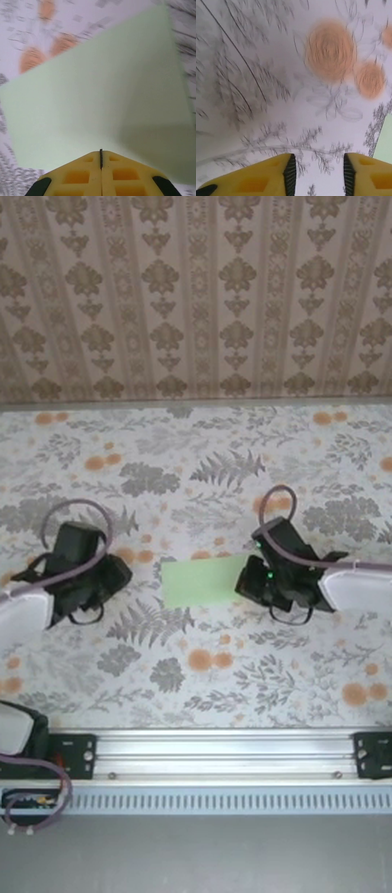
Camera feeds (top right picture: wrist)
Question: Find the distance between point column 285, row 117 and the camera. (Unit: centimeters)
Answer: Approx. 12.1 cm.

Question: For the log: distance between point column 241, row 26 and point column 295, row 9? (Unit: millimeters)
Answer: Approx. 34 mm.

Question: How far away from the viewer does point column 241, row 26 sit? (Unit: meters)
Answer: Approx. 0.104 m.

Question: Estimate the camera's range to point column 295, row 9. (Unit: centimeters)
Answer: Approx. 11.4 cm.

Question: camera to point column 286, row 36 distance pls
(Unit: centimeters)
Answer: Approx. 11.4 cm.

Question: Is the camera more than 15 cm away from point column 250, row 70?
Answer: No.

